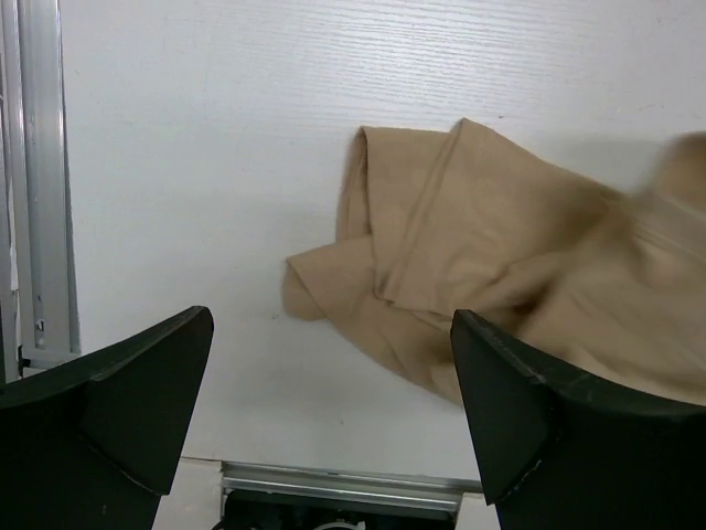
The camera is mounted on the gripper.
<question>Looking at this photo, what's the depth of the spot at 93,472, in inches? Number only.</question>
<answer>3.2</answer>
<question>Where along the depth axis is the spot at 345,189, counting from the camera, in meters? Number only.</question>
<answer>0.311</answer>
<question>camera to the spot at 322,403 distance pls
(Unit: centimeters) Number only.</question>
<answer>35.1</answer>
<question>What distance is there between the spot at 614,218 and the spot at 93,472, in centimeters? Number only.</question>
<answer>33.8</answer>
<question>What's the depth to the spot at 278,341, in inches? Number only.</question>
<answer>13.3</answer>
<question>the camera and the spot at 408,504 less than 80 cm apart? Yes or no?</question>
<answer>Yes.</answer>
